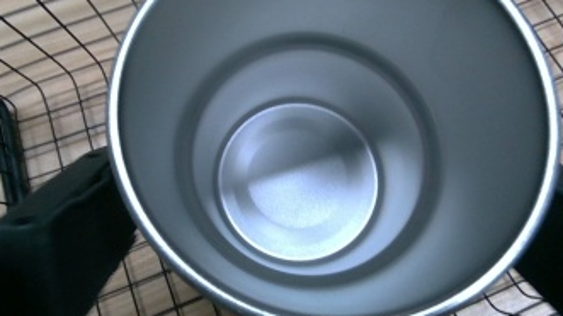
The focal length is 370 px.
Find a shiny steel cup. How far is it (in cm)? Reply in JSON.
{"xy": [381, 179], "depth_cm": 12.7}
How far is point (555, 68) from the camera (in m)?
0.158
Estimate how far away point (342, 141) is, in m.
0.138
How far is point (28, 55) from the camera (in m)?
0.162
